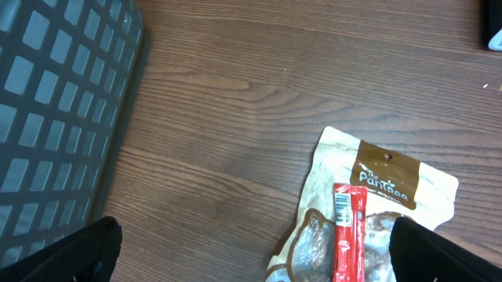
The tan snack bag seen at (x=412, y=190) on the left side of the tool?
No
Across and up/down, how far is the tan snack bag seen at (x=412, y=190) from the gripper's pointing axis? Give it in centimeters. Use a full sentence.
To line the gripper up with the tan snack bag seen at (x=412, y=190) in its own frame, it should move 17.1 cm right and 9.4 cm down.
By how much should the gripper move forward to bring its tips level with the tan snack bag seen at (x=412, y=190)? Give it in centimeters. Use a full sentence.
Along where the gripper points, the separation between its tips and the tan snack bag seen at (x=412, y=190) is 15.0 cm.
